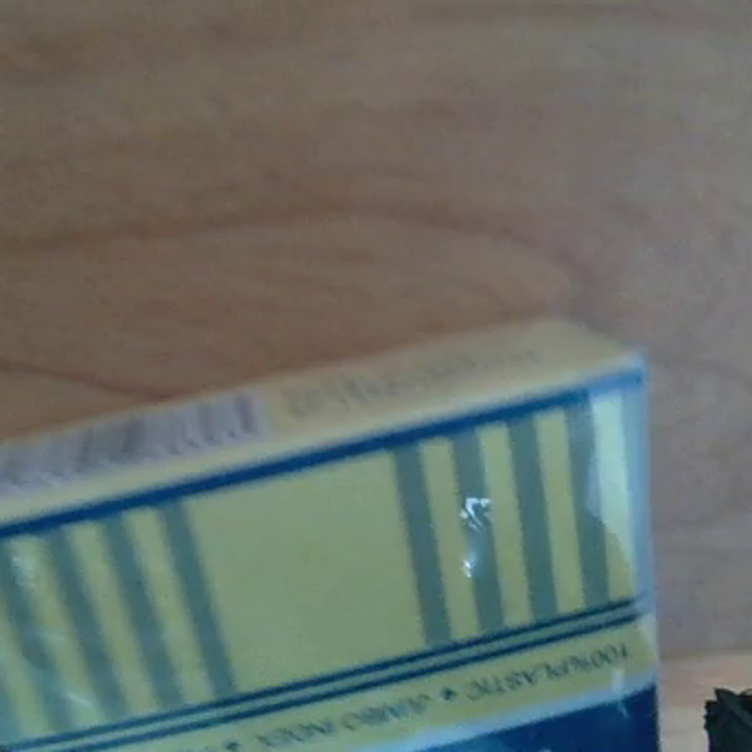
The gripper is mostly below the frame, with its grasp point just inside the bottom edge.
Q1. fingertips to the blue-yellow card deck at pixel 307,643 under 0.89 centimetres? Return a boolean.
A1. False

